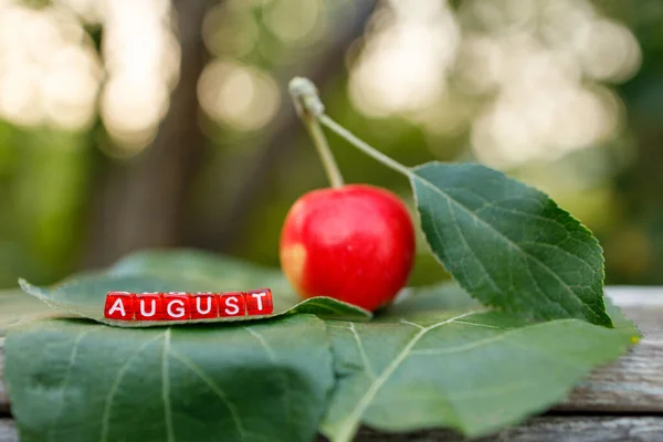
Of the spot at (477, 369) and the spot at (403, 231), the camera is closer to the spot at (477, 369).
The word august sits 194 mm from the camera.
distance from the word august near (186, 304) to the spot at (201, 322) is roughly 6 mm
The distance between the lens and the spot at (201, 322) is 192 mm.
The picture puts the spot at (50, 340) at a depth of 184 mm.
